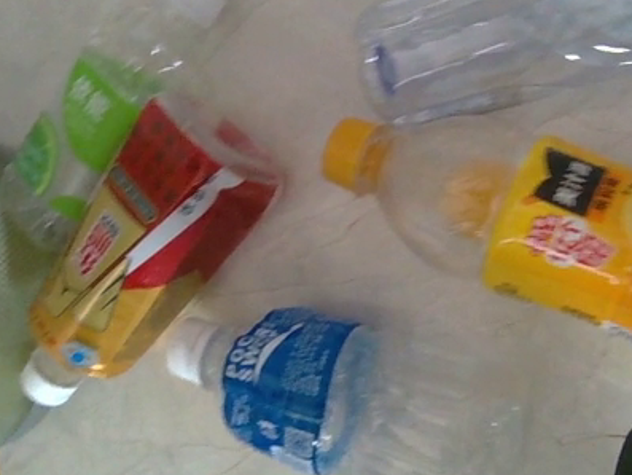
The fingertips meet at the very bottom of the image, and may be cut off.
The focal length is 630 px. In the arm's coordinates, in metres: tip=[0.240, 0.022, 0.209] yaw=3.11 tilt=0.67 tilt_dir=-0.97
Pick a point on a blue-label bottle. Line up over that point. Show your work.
Blue-label bottle: at (304, 384)
Where the gripper would land: (499, 332)
Error right in the image ≈ -0.067 m
Error up in the image ≈ -0.017 m
Image right, in the arm's axes = (cos(yaw), sin(yaw)) = (cos(3.11), sin(3.11)) = (-1.000, 0.032)
Image up, in the arm's axes = (-sin(yaw), cos(yaw)) = (-0.032, -1.000)
Move = error right × image right + error up × image up = -0.067 × (-1.000, 0.032) + (-0.017) × (-0.032, -1.000) = (0.068, 0.015) m
Goal = tip + move = (0.240, 0.022) + (0.068, 0.015) = (0.308, 0.037) m
Distance to move = √(0.068² + 0.015²) = 0.070 m
Lined up before the move (within 0.02 m)? 0.070 ≥ 0.02, so no
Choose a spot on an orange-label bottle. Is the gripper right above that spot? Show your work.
Orange-label bottle: at (623, 265)
Where the gripper would land: (499, 332)
Error right in the image ≈ 0.048 m
Error up in the image ≈ 0.029 m
Image right, in the arm's axes = (cos(yaw), sin(yaw)) = (cos(3.11), sin(3.11)) = (-1.000, 0.032)
Image up, in the arm's axes = (-sin(yaw), cos(yaw)) = (-0.032, -1.000)
Move = error right × image right + error up × image up = 0.048 × (-1.000, 0.032) + 0.029 × (-0.032, -1.000) = (-0.049, -0.027) m
Goal = tip + move = (0.240, 0.022) + (-0.049, -0.027) = (0.191, -0.005) m
Distance to move = √((-0.049)² + (-0.027)²) = 0.056 m
Lined up (within 0.02 m)? 0.056 ≥ 0.02, so no
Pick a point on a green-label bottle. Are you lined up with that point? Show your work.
Green-label bottle: at (89, 105)
Where the gripper would land: (499, 332)
Error right in the image ≈ -0.184 m
Error up in the image ≈ 0.110 m
Image right, in the arm's axes = (cos(yaw), sin(yaw)) = (cos(3.11), sin(3.11)) = (-1.000, 0.032)
Image up, in the arm's axes = (-sin(yaw), cos(yaw)) = (-0.032, -1.000)
Move = error right × image right + error up × image up = -0.184 × (-1.000, 0.032) + 0.110 × (-0.032, -1.000) = (0.180, -0.116) m
Goal = tip + move = (0.240, 0.022) + (0.180, -0.116) = (0.420, -0.094) m
Distance to move = √(0.180² + (-0.116)²) = 0.214 m
Lined up (within 0.02 m)? 0.214 ≥ 0.02, so no
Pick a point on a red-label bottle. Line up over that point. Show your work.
Red-label bottle: at (153, 233)
Where the gripper would land: (499, 332)
Error right in the image ≈ -0.139 m
Error up in the image ≈ 0.046 m
Image right, in the arm's axes = (cos(yaw), sin(yaw)) = (cos(3.11), sin(3.11)) = (-1.000, 0.032)
Image up, in the arm's axes = (-sin(yaw), cos(yaw)) = (-0.032, -1.000)
Move = error right × image right + error up × image up = -0.139 × (-1.000, 0.032) + 0.046 × (-0.032, -1.000) = (0.138, -0.050) m
Goal = tip + move = (0.240, 0.022) + (0.138, -0.050) = (0.378, -0.028) m
Distance to move = √(0.138² + (-0.050)²) = 0.147 m
Lined up before the move (within 0.02 m)? 0.147 ≥ 0.02, so no
